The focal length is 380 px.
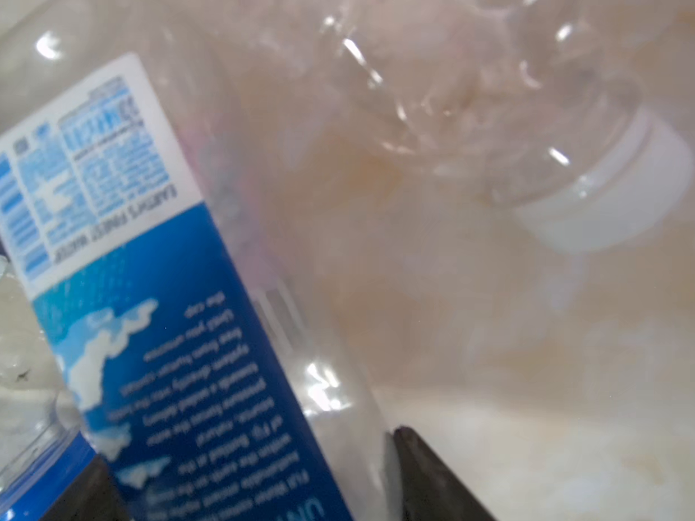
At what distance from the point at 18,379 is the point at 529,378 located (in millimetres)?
166

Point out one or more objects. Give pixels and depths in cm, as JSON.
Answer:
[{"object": "blue-label bottle", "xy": [180, 323], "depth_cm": 6.1}]

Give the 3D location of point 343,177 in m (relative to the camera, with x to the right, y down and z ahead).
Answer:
(-0.002, -0.023, 0.114)

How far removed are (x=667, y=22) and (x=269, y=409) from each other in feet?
0.443

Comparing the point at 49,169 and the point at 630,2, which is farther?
the point at 630,2

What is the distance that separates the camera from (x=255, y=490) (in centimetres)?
6.4

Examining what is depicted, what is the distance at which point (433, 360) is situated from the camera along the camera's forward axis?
0.409 feet

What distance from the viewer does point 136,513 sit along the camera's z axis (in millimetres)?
63

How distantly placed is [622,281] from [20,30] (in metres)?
0.193

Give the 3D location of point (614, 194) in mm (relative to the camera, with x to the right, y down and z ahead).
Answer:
(52, -13, 91)

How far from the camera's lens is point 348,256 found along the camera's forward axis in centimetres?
11.7

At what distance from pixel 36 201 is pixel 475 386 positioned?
0.124 meters

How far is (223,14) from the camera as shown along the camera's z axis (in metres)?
0.103

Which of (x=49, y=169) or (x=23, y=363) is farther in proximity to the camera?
(x=23, y=363)

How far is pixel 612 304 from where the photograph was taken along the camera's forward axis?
12.7 centimetres

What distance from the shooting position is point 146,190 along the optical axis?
0.196 ft

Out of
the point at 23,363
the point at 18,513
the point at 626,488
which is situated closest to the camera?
the point at 18,513

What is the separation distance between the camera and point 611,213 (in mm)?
94
